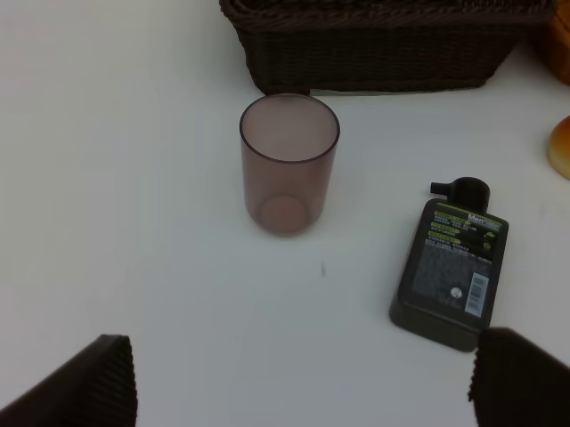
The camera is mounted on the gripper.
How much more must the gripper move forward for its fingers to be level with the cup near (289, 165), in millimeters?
Roughly 237 millimeters ahead of the tips.
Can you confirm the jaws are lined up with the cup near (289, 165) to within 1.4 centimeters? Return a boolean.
False
